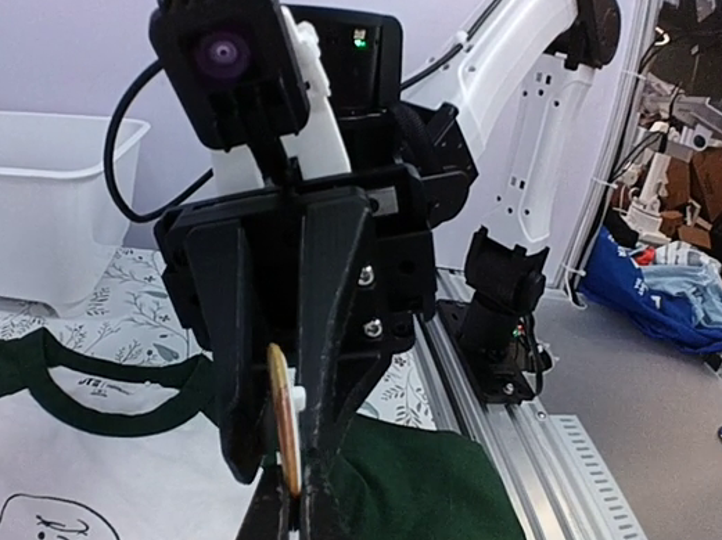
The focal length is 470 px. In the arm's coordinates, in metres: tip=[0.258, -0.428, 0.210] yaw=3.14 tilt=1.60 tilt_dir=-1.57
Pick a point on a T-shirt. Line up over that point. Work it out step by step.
T-shirt: pixel (17, 460)
Where the gripper would land: (294, 486)
Offset right in the picture ≈ -0.176 m
Offset up in the picture ≈ 0.133 m
Picture right, in the arm's axes = (cos(yaw), sin(yaw)) = (cos(3.14), sin(3.14)) = (-1.000, 0.002)
Picture up, in the arm's axes = (-sin(yaw), cos(yaw)) = (-0.002, -1.000)
Move = offset right × picture right + offset up × picture up = -0.176 × (-1.000, 0.002) + 0.133 × (-0.002, -1.000) = (0.176, -0.133) m
Goal = tip + move = (0.258, -0.428) + (0.176, -0.133) = (0.434, -0.561) m
Length of the move = √(0.176² + (-0.133)²) = 0.221 m
Already lined up (within 0.02 m)? 0.221 ≥ 0.02, so no
